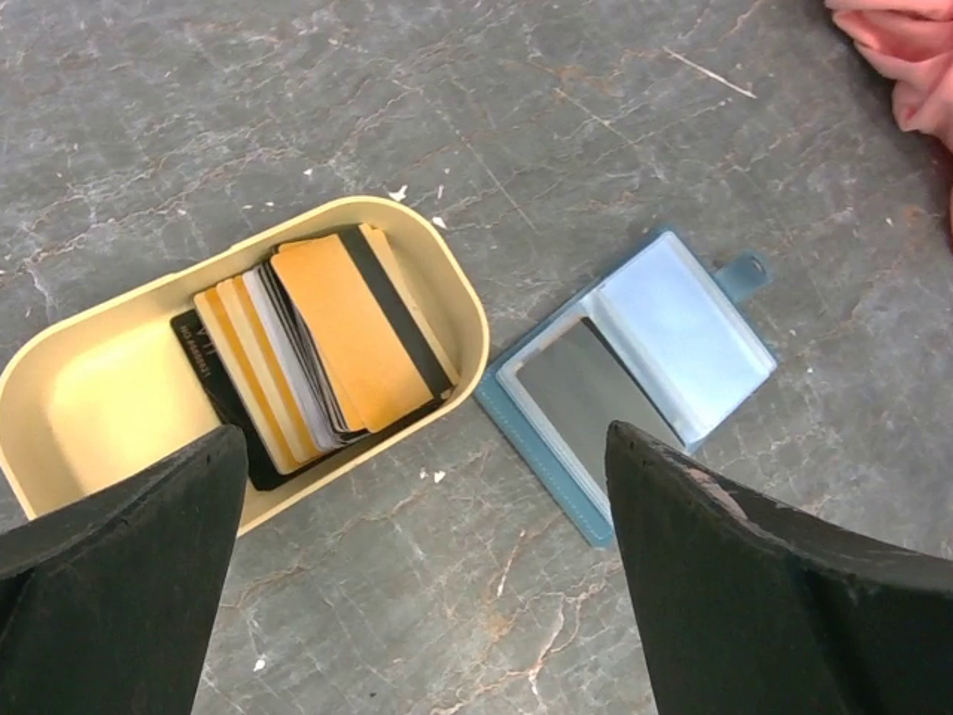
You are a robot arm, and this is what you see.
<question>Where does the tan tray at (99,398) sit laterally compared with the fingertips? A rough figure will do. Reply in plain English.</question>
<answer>The horizontal offset in the image from the tool tip to the tan tray is 14 cm to the left.</answer>
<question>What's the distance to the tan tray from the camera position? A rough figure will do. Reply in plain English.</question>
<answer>Seen from the camera, the tan tray lies at a depth of 27 cm.</answer>
